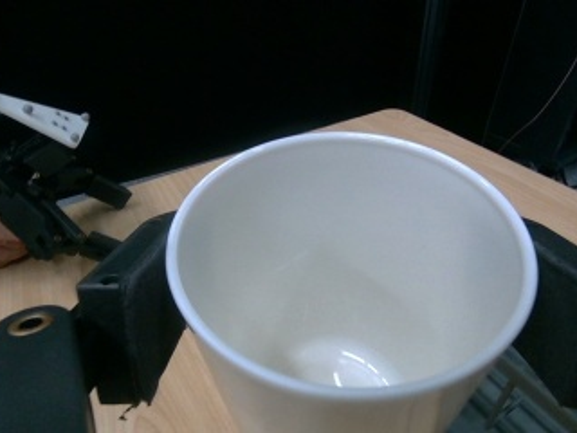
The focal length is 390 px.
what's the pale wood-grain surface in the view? a table top
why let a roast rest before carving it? Resting lets the juices settle back into the meat so fewer run out when you cut it.
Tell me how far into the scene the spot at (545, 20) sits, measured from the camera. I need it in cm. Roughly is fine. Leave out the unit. 115
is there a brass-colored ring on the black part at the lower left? yes, there is
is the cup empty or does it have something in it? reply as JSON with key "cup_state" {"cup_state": "empty"}
